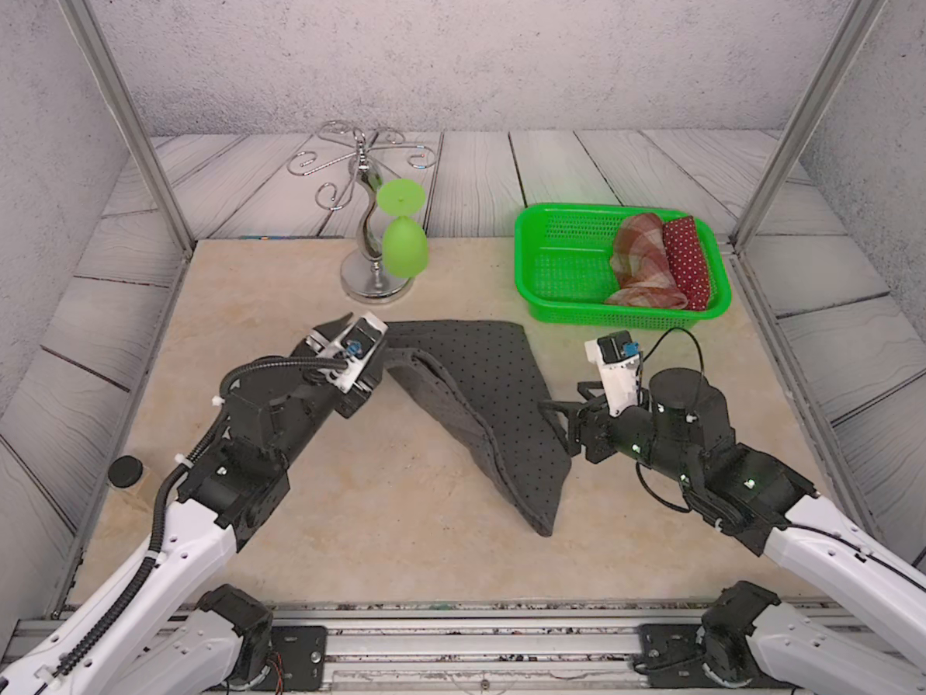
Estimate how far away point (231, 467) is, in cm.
57.1
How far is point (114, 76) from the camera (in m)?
0.96
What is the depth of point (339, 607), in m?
0.81
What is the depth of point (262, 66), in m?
0.98
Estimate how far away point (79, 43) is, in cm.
91.3
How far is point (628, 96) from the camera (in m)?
1.03
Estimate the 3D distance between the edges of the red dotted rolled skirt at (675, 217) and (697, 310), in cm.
20.7
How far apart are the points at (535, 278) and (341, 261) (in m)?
0.39
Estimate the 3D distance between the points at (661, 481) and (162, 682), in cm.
70.8
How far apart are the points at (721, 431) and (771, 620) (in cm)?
24.4
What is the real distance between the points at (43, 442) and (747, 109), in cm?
124.8
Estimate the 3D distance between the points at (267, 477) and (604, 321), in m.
0.69
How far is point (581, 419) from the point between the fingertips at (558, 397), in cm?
9.5
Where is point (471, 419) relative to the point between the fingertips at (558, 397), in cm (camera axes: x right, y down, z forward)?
-11.3, 3.4, 1.9
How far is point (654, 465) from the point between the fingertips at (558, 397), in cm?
16.2
